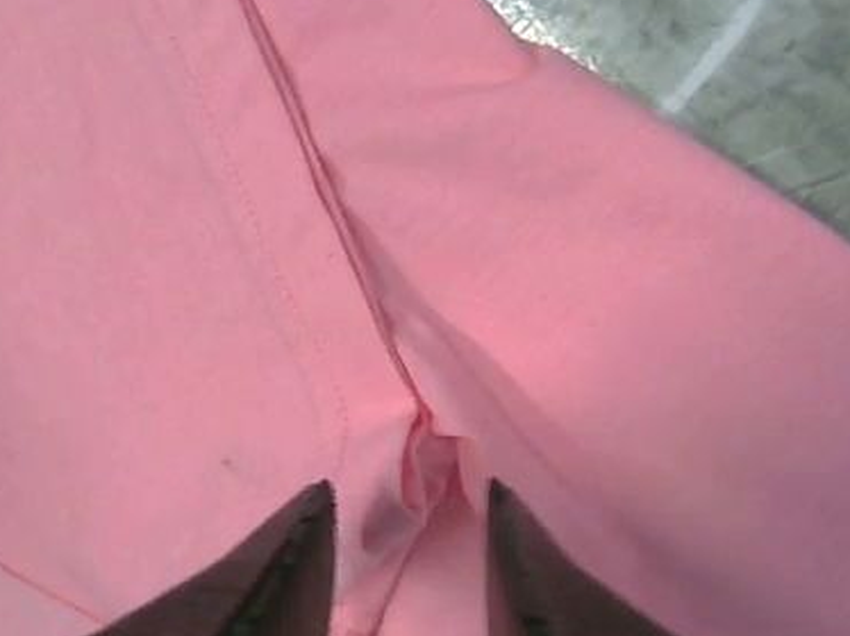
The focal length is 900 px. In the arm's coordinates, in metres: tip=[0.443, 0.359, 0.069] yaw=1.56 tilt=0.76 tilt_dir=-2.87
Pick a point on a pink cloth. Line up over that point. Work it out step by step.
Pink cloth: pixel (135, 205)
Where the gripper would land: (471, 449)
Offset right in the image ≈ -0.078 m
Offset up in the image ≈ 0.053 m
Image right, in the arm's axes = (cos(yaw), sin(yaw)) = (cos(1.56), sin(1.56)) = (0.011, 1.000)
Image up, in the arm's axes = (-sin(yaw), cos(yaw)) = (-1.000, 0.011)
Move = offset right · image right + offset up · image up = -0.078 · (0.011, 1.000) + 0.053 · (-1.000, 0.011) = (-0.054, -0.077) m
Goal = tip + move = (0.443, 0.359) + (-0.054, -0.077) = (0.389, 0.282) m
Length of the move = √((-0.054)² + (-0.077)²) = 0.094 m
Already lined up (within 0.02 m)? 0.094 ≥ 0.02, so no
